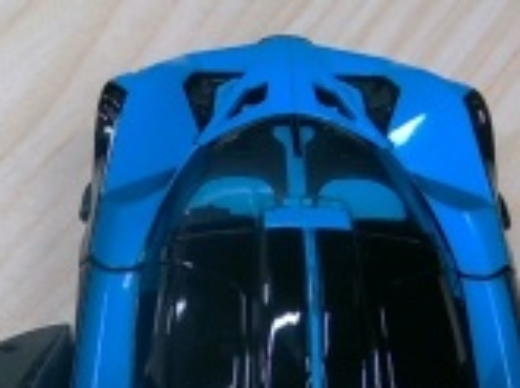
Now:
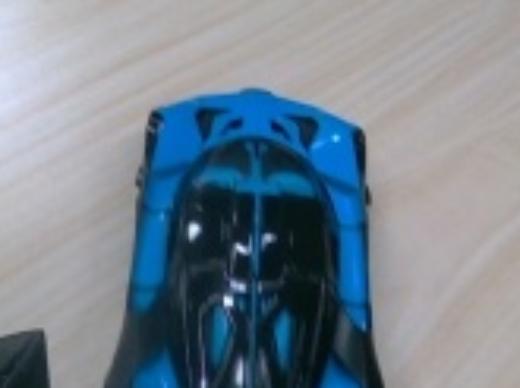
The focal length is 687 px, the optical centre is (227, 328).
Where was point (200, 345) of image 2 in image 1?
moved
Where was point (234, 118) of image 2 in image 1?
moved
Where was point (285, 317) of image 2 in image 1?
moved
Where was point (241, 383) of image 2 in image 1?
moved
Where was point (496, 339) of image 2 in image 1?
out of view
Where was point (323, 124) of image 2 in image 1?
moved
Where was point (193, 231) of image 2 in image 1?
moved
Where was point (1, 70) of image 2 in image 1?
out of view
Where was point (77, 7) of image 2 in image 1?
out of view
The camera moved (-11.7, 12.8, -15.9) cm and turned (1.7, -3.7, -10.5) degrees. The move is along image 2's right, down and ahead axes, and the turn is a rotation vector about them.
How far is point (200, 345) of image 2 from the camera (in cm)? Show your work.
Match in image 1: it moved, so can't triangulate
Depth by eye ~ 16.0 cm
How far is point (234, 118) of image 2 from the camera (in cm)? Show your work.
Match in image 1: it moved, so can't triangulate
Depth by eye ~ 21.1 cm
